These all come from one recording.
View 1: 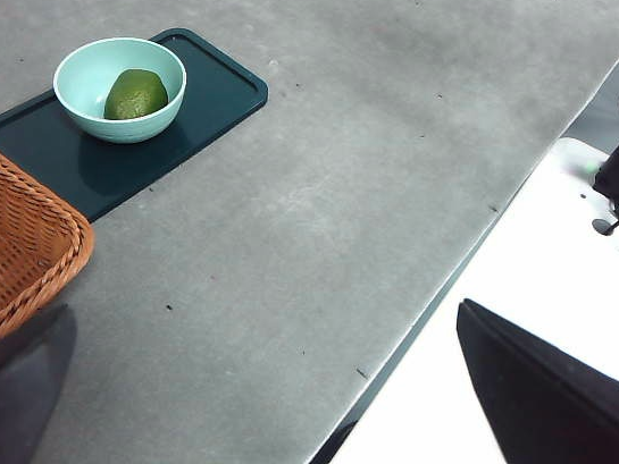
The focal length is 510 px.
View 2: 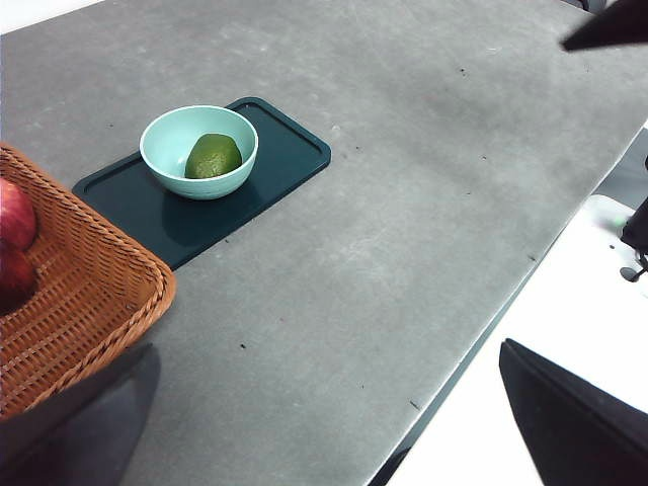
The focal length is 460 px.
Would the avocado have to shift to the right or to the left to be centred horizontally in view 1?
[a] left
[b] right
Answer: [b] right
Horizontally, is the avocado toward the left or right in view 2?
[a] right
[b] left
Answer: [b] left
